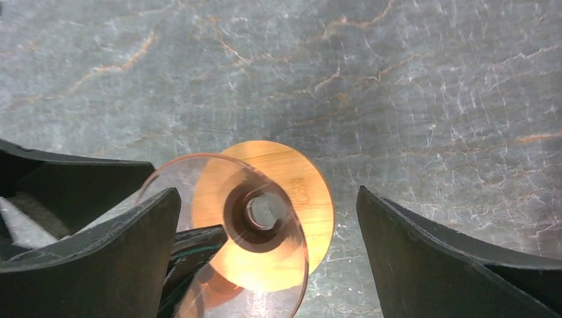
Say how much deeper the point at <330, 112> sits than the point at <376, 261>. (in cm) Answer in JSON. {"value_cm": 25.6}
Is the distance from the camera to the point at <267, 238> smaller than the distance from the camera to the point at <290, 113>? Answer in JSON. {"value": true}
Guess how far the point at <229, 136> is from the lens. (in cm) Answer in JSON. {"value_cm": 41.8}
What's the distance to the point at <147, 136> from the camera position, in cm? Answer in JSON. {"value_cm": 45.6}
